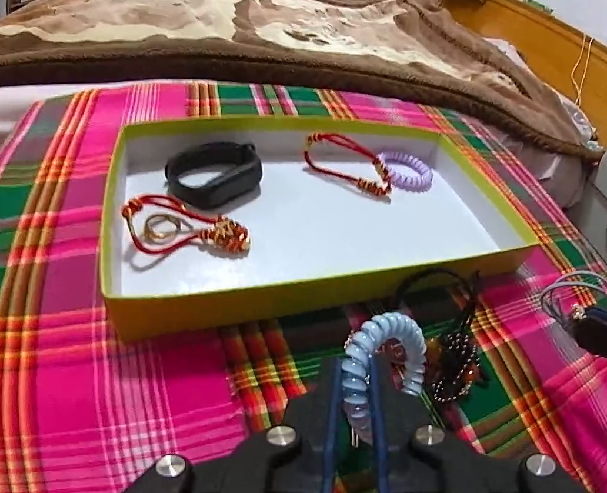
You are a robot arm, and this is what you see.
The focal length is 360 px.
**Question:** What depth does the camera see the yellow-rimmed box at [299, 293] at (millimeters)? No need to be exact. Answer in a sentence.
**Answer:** The depth of the yellow-rimmed box at [299, 293] is 166 mm.

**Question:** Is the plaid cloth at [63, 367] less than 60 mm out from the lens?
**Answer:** no

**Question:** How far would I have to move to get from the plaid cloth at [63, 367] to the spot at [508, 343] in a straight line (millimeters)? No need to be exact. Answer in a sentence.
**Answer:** Going straight from the plaid cloth at [63, 367] to the spot at [508, 343] covers 253 mm.

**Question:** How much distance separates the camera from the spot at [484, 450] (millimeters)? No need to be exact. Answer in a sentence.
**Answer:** The spot at [484, 450] is at a depth of 146 mm.

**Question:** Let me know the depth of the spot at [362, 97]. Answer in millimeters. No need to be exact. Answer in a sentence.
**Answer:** The z-distance from the camera to the spot at [362, 97] is 410 mm.

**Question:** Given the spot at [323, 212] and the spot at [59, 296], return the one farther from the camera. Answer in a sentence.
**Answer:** From the camera's viewpoint, the farther of the spot at [323, 212] and the spot at [59, 296] is the spot at [323, 212].

